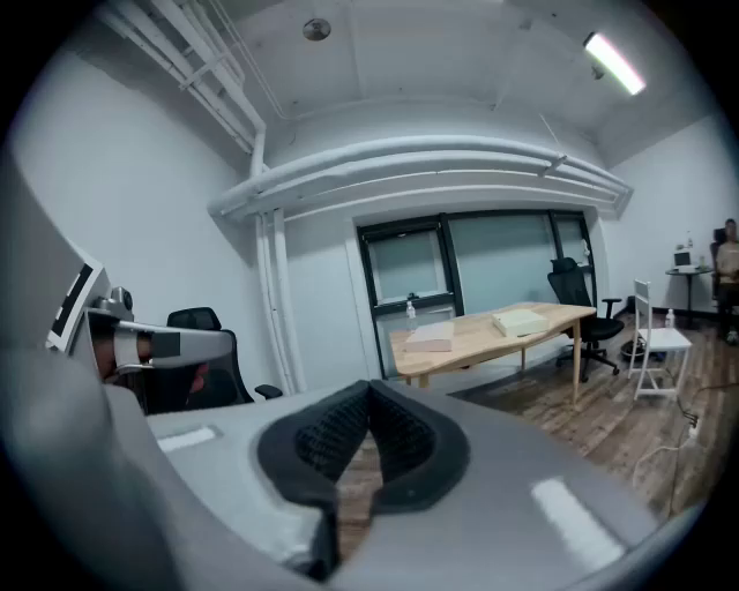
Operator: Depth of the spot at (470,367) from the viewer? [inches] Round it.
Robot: About 74 inches from the camera.
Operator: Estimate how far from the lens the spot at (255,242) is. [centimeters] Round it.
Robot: Close to 169 centimeters.
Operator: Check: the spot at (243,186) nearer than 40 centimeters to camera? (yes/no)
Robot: No.
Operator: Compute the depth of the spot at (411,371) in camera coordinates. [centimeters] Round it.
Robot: Looks like 69 centimeters.
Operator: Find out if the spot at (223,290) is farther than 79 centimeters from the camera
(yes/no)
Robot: Yes.
